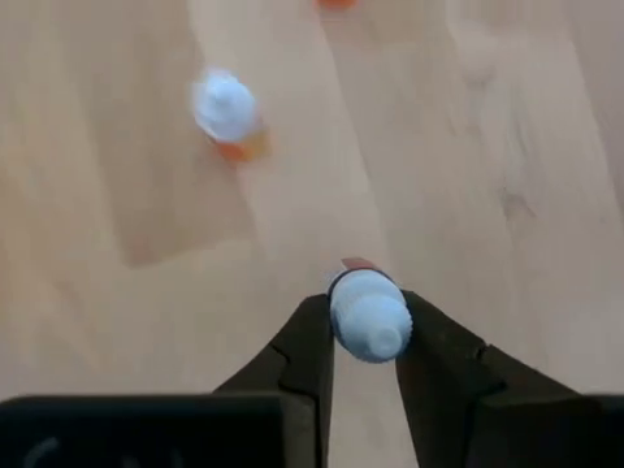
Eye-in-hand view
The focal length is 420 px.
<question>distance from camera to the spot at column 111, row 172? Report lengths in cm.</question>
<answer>15.3cm</answer>
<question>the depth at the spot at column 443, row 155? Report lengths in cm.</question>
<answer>15.8cm</answer>
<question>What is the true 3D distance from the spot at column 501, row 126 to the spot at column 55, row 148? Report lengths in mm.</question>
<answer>166mm</answer>
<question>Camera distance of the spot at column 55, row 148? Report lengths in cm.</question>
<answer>15.2cm</answer>
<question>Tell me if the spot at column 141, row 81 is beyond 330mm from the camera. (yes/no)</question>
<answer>no</answer>
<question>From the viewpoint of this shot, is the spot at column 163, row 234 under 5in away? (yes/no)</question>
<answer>no</answer>
